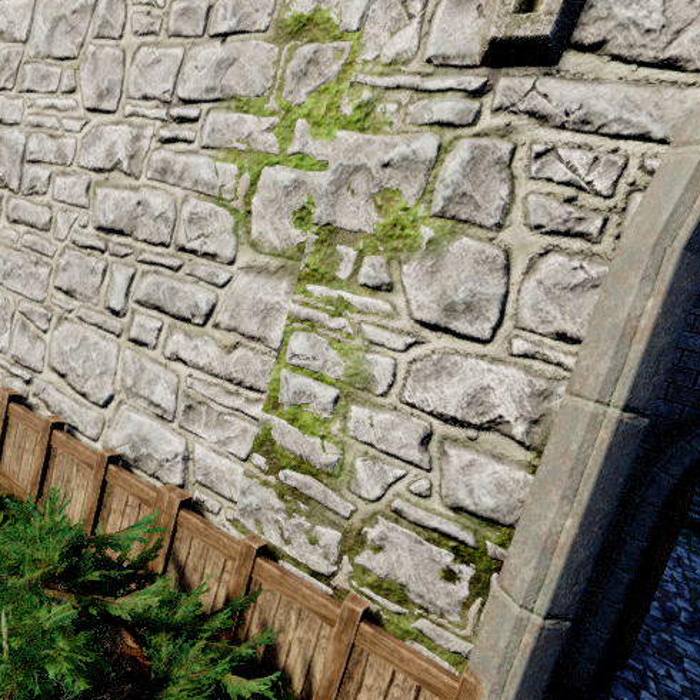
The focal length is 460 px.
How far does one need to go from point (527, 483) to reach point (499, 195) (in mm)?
1983

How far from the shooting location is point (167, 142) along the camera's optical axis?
4.80m

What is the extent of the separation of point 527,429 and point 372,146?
2452mm

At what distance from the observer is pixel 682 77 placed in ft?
9.27

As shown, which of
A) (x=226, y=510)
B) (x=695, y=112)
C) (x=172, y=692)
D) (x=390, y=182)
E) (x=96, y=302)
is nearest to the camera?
(x=172, y=692)

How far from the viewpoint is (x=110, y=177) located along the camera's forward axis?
517 cm

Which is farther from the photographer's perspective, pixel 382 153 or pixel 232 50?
pixel 232 50

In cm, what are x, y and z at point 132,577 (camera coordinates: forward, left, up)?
(358, 177, -185)

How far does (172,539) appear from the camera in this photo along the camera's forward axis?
417 cm

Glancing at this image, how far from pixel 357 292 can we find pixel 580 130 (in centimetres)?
182

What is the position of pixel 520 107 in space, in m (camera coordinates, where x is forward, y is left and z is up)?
(3.22, -1.16, 1.64)

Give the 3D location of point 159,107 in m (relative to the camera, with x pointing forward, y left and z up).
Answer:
(4.88, 1.99, 2.51)

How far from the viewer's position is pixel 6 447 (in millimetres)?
5529

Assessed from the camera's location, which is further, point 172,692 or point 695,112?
point 695,112

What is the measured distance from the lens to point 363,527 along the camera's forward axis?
3.52 meters

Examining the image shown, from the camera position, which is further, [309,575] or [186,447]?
[186,447]

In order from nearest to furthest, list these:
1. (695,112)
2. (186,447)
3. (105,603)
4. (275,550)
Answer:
(695,112), (105,603), (275,550), (186,447)

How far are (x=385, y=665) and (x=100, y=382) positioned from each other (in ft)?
13.3

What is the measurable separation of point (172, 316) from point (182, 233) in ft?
2.74

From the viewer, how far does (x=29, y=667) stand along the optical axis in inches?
88.5

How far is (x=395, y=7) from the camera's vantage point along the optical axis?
370 centimetres

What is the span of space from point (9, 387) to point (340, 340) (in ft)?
15.4

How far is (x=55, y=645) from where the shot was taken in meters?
2.35
